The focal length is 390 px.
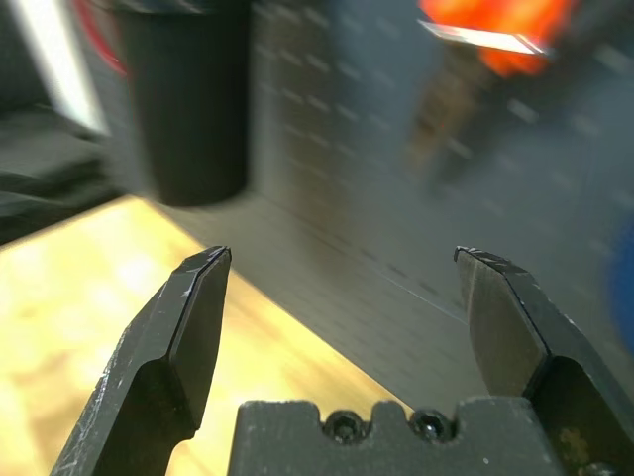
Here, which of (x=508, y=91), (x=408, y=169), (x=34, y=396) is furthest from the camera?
(x=34, y=396)

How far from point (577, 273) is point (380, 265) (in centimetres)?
12.3

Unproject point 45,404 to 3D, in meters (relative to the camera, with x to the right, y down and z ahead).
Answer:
(-0.237, 0.150, 0.342)

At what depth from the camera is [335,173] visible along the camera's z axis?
0.272 meters

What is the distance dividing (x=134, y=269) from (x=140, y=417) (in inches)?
17.96

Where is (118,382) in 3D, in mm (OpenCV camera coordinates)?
(-36, 27, 72)

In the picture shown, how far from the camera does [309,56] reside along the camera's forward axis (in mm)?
241

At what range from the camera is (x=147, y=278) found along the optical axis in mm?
475

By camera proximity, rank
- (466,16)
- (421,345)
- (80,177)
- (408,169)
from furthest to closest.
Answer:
(80,177), (421,345), (408,169), (466,16)

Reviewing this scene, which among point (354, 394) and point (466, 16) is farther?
point (354, 394)

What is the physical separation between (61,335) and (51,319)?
1.29 inches

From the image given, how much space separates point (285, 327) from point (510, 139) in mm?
294

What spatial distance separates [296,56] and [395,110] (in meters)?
0.079

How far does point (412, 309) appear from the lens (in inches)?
10.89

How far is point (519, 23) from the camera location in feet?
0.427

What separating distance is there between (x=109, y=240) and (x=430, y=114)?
499 millimetres

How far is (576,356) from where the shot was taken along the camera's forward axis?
0.246 ft

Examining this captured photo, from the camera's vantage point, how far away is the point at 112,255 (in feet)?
1.677

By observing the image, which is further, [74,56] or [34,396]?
[74,56]

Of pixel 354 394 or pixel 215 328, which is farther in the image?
pixel 354 394

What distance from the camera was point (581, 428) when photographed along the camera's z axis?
71mm

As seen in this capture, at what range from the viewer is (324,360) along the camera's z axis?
0.375 metres

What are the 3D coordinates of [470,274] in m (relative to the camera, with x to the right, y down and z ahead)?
(0.046, 0.011, 0.115)
